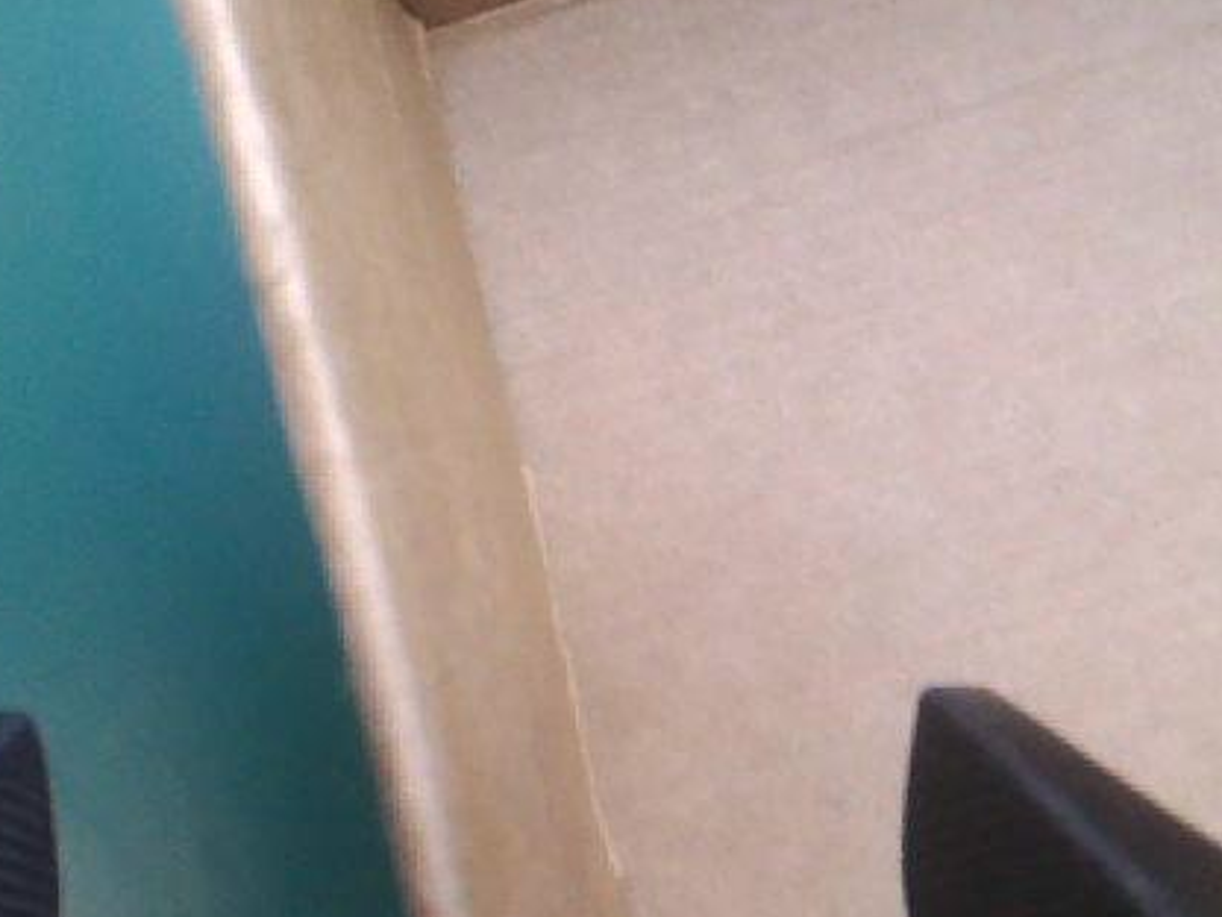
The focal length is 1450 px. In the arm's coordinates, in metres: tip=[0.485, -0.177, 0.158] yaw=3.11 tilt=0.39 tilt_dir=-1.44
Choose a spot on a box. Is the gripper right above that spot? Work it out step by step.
Box: pixel (829, 227)
Going straight down, the gripper lands at: (509, 666)
Error right in the picture ≈ 0.044 m
Error up in the picture ≈ 0.057 m
Picture right, in the arm's axes = (cos(yaw), sin(yaw)) = (cos(3.11), sin(3.11)) = (-1.000, 0.032)
Picture up, in the arm's axes = (-sin(yaw), cos(yaw)) = (-0.032, -1.000)
Move = error right × picture right + error up × picture up = 0.044 × (-1.000, 0.032) + 0.057 × (-0.032, -1.000) = (-0.046, -0.056) m
Goal = tip + move = (0.485, -0.177) + (-0.046, -0.056) = (0.439, -0.233) m
Length of the move = √((-0.046)² + (-0.056)²) = 0.072 m
Lined up (within 0.02 m)? 0.072 ≥ 0.02, so no
